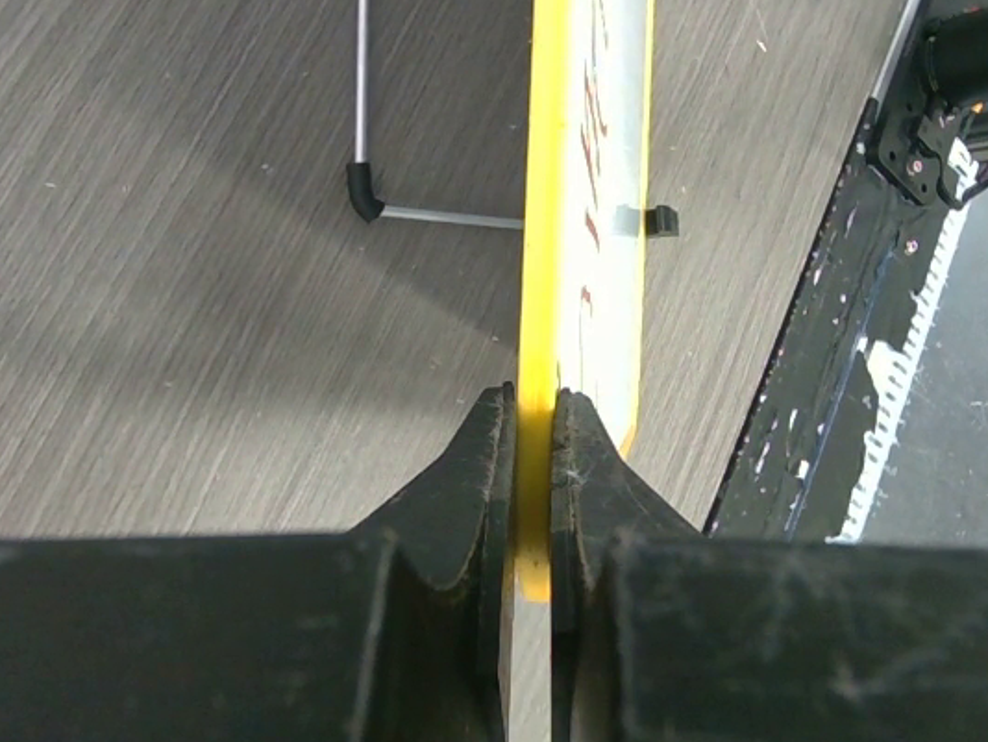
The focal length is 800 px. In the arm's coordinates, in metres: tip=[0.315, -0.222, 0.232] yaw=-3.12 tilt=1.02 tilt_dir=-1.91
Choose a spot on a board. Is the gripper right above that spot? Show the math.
Board: at (578, 150)
Where the gripper would land: (280, 374)
Offset right in the image ~ 0.003 m
Offset up in the image ~ 0.047 m
Image right, in the arm's axes = (cos(yaw), sin(yaw)) = (cos(-3.12), sin(-3.12)) = (-1.000, -0.022)
Image up, in the arm's axes = (-sin(yaw), cos(yaw)) = (0.022, -1.000)
Move = offset right * image right + offset up * image up = 0.003 * (-1.000, -0.022) + 0.047 * (0.022, -1.000) = (-0.002, -0.047) m
Target = tip + move = (0.315, -0.222) + (-0.002, -0.047) = (0.313, -0.269) m
Length of the move = sqrt((-0.002)**2 + (-0.047)**2) = 0.047 m
Lined up (within 0.02 m)? 0.047 >= 0.02, so no
